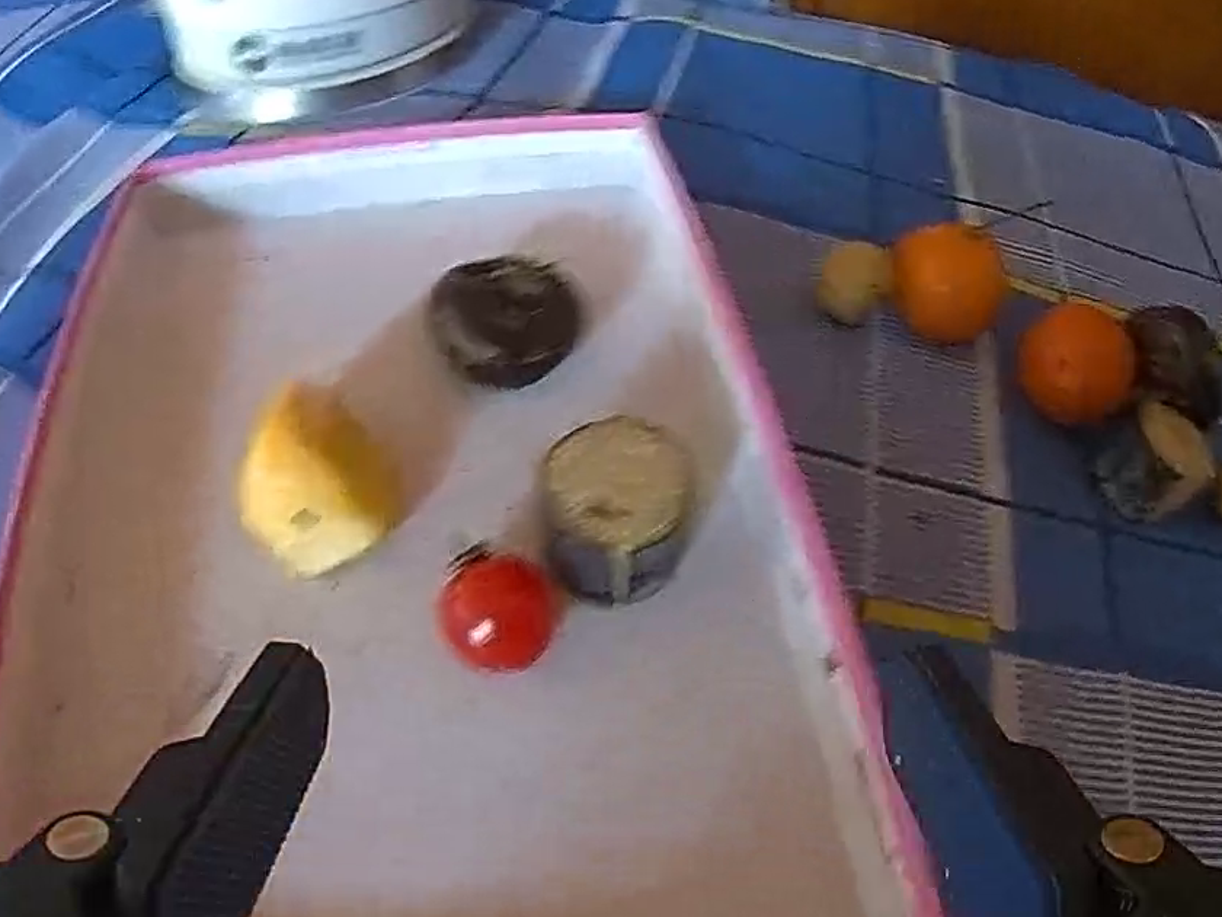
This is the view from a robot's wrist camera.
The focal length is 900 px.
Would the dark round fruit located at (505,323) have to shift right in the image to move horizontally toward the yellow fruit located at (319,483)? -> no
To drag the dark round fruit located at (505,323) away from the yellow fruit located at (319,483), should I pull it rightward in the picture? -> yes
